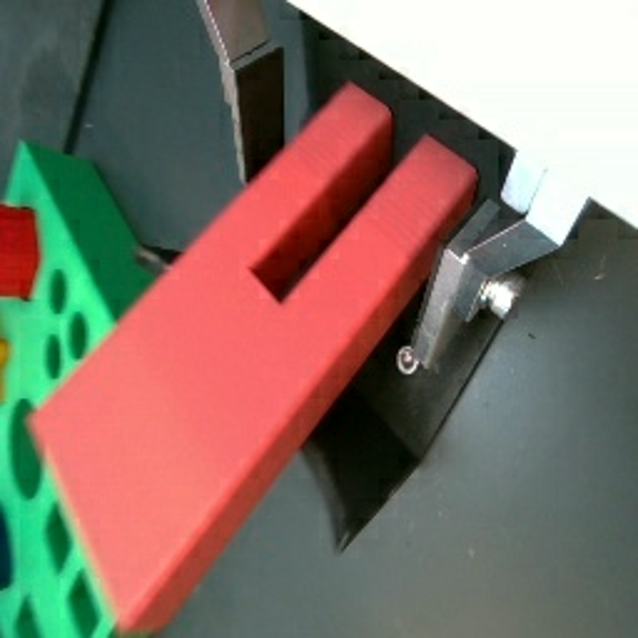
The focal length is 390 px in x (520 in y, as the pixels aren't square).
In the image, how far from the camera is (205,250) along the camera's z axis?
5.49 inches

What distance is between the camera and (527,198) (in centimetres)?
9.6

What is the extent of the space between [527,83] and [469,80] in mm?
10

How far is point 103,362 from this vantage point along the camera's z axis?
0.414 ft

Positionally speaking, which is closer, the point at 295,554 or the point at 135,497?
the point at 135,497

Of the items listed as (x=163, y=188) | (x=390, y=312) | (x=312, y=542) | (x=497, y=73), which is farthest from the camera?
(x=163, y=188)

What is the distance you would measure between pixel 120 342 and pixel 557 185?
0.127 meters

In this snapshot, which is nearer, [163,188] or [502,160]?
[502,160]

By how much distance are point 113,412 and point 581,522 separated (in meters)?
0.167

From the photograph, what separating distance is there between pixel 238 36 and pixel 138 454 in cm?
11.1

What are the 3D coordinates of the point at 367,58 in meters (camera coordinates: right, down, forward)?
(0.022, -0.077, 0.151)

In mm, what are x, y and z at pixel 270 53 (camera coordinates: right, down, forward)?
(-15, -75, 144)

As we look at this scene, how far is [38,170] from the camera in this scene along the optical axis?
0.850ft

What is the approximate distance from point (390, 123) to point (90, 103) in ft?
0.898

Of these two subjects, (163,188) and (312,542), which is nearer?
(312,542)

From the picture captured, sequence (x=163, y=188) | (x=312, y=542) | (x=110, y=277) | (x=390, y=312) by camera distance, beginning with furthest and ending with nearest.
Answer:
(x=163, y=188) > (x=110, y=277) > (x=312, y=542) > (x=390, y=312)

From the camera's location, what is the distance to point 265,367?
120mm

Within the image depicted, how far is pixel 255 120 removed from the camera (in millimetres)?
153

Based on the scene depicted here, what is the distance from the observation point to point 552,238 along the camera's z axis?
9.1 centimetres

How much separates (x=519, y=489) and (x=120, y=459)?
5.74 inches

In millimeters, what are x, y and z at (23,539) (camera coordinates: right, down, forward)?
(-201, 114, 270)

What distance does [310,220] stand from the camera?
0.146 m

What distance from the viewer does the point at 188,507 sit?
0.107m
